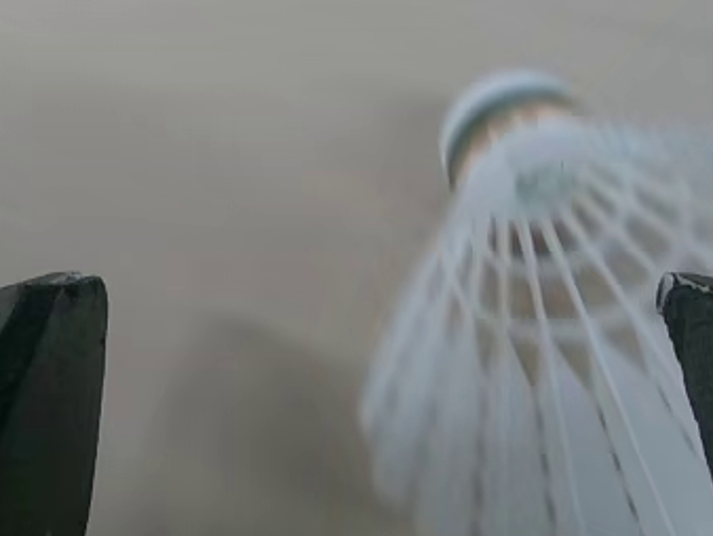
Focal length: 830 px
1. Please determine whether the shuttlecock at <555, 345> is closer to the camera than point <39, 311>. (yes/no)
no
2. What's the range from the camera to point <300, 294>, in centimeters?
12.8 cm
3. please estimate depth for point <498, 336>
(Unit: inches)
5.0 in
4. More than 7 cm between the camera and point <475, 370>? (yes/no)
yes
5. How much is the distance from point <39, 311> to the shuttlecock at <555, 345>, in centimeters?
7.7 cm
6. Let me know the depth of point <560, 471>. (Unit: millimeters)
116 mm
